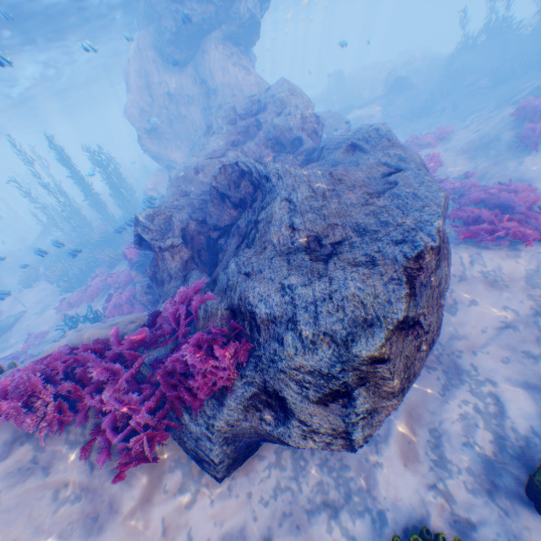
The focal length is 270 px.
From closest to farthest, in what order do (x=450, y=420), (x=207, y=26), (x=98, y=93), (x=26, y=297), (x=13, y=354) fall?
(x=450, y=420)
(x=13, y=354)
(x=207, y=26)
(x=26, y=297)
(x=98, y=93)

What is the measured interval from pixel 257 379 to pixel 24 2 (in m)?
21.1

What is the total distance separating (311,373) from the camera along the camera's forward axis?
3430 millimetres

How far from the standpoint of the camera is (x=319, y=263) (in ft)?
14.1

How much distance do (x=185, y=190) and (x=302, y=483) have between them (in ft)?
30.0

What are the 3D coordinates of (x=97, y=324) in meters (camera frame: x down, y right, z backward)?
(1.14, -3.66, -5.72)

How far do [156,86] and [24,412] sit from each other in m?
20.3

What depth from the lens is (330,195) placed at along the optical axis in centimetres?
550

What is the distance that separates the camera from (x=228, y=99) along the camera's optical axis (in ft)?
43.2

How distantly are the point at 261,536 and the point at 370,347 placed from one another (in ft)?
9.66

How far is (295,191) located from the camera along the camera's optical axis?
5605mm

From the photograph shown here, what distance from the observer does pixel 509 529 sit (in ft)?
11.1

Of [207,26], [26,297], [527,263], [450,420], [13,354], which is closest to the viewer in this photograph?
[450,420]

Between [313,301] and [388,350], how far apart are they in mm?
1092

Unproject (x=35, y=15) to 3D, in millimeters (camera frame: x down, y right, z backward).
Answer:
(-13765, -12715, -14609)

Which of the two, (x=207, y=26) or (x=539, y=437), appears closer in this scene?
(x=539, y=437)

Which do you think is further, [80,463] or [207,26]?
[207,26]

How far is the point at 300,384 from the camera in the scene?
11.4ft

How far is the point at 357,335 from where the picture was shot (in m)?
3.36

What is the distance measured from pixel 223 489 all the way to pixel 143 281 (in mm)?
8095

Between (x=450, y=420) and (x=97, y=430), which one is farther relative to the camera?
(x=450, y=420)

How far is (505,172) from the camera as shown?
10.3m

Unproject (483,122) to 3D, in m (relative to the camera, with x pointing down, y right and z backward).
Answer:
(-7.33, 10.54, -13.36)
